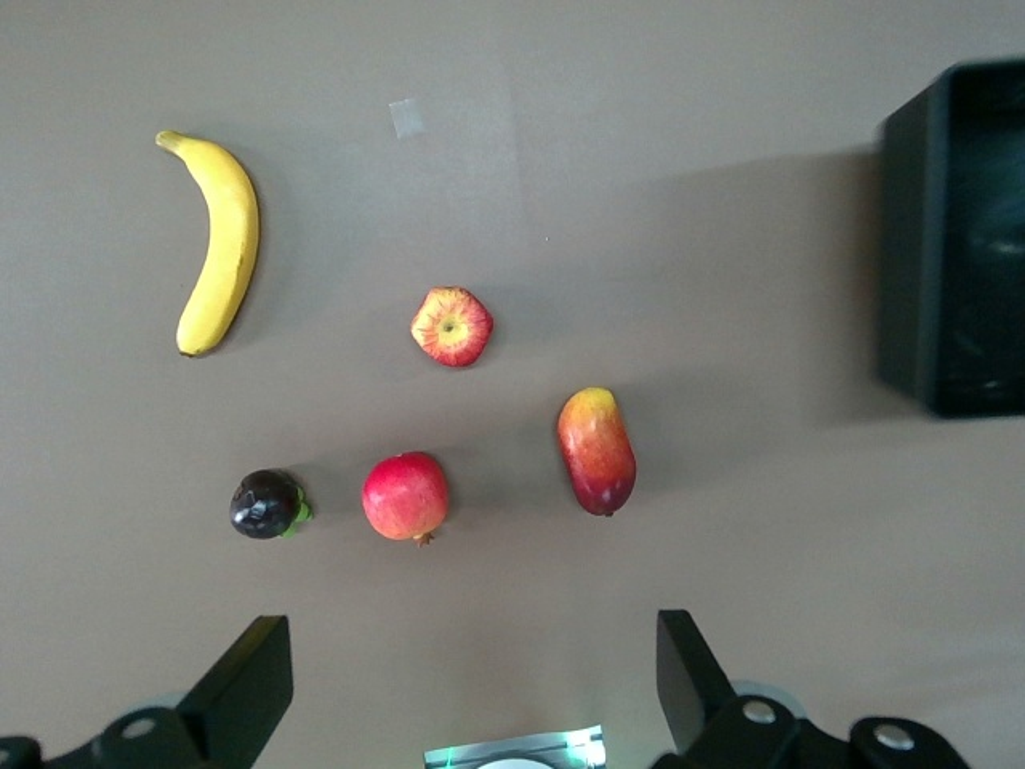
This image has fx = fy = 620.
Is the banana closest to the left or right edge of the photo?
left
If the arm swaps the places of the apple and the banana, which way does the apple travel in the image, right or left?
left
